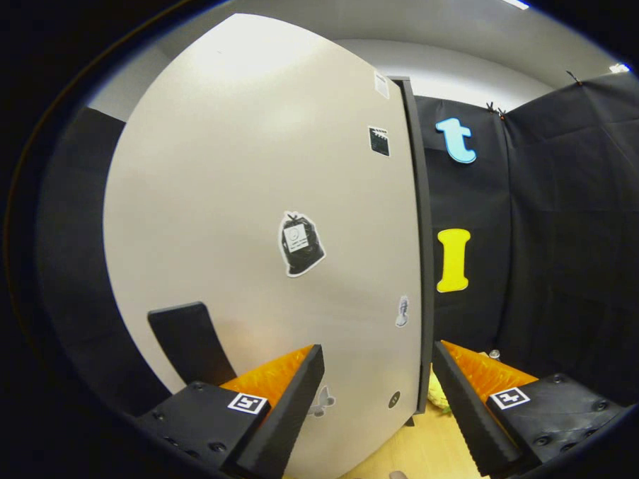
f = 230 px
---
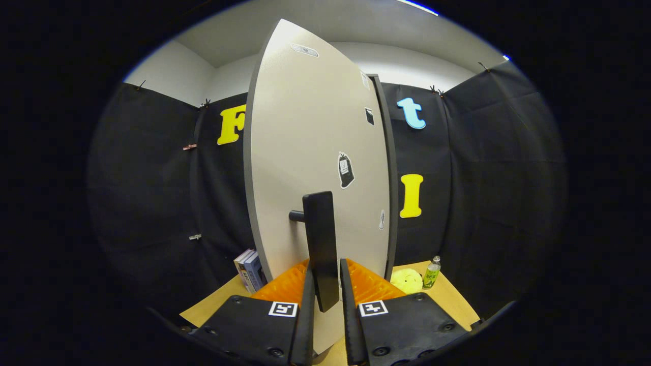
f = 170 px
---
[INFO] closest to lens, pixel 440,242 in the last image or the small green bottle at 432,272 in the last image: the small green bottle at 432,272 in the last image
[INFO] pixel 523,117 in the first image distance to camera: 61.2 centimetres
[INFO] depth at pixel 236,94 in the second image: 86.7 centimetres
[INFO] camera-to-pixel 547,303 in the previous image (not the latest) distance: 56.8 centimetres
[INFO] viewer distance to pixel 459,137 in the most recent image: 79.6 centimetres
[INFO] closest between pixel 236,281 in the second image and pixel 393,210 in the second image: pixel 393,210 in the second image
